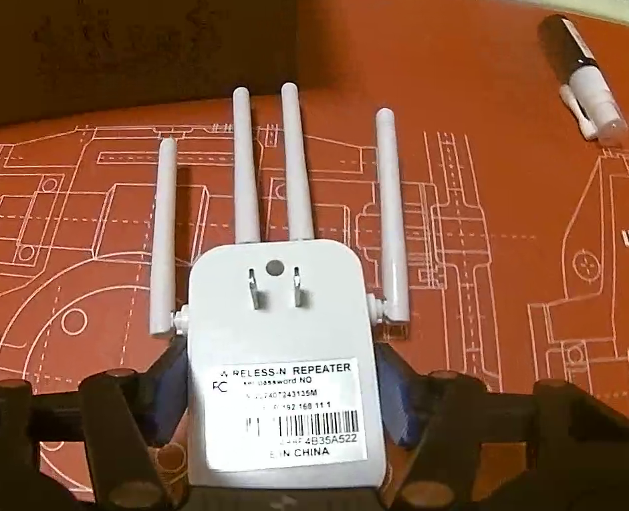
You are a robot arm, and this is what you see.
### Is distance camera to the white wireless repeater at 285,334 smaller than 90 mm?
no

### Is distance camera to the red cardboard sheet at 497,274 smaller than 360 mm?
yes

### Is distance camera to the brown box at 29,27 smaller than 400 mm?
yes

### Is distance camera to the point at 380,148 smaller than 100 mm?
no

### Is distance camera to the point at 27,77 smaller than 400 mm?
yes

### Is distance camera to the point at 115,252 smaller than 430 mm?
yes

### Guess how far the point at 123,198 is from the lens.
213 mm from the camera.

### Estimate how far from the lens the point at 250,173 is.
The depth is 211 mm.

